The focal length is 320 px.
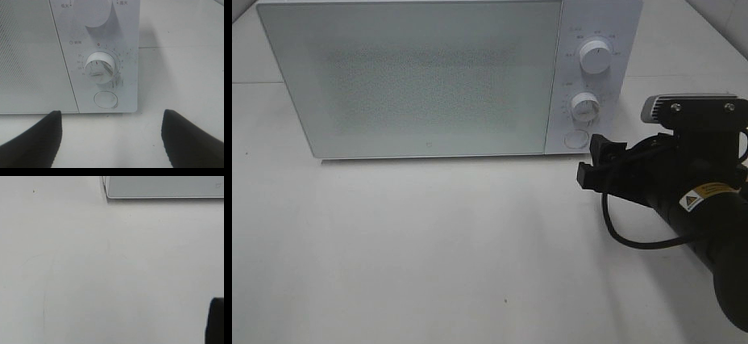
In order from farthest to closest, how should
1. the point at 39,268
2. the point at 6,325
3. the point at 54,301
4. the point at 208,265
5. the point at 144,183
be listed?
the point at 144,183, the point at 208,265, the point at 39,268, the point at 54,301, the point at 6,325

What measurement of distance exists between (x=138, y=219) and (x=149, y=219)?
18 mm

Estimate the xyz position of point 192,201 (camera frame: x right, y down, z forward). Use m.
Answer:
(0.135, -0.099, 0.561)

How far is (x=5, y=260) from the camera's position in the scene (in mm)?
445

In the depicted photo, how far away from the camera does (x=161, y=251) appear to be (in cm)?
48.2

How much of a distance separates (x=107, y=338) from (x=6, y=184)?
0.337 metres

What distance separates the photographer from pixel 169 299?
0.429 meters

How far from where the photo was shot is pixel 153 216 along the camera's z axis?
53.0 cm

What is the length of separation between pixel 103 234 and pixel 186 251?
0.127m

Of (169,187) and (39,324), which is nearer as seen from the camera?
(39,324)

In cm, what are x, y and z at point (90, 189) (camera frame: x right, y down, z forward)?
(-3.8, -12.3, 56.2)

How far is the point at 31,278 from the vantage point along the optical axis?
0.428 m

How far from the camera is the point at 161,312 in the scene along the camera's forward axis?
41.4 cm

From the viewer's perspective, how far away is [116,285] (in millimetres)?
434

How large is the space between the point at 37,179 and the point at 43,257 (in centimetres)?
18.4

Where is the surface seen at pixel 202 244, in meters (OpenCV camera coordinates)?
(0.135, -0.023, 0.498)

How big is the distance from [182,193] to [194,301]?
0.198m

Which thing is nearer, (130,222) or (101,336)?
(101,336)

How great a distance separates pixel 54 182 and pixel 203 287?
309 millimetres

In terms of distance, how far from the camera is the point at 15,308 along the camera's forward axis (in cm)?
39.6

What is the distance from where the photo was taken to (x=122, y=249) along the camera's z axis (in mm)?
478

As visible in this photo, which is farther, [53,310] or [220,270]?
[220,270]

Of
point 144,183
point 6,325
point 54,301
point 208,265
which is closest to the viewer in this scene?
point 6,325
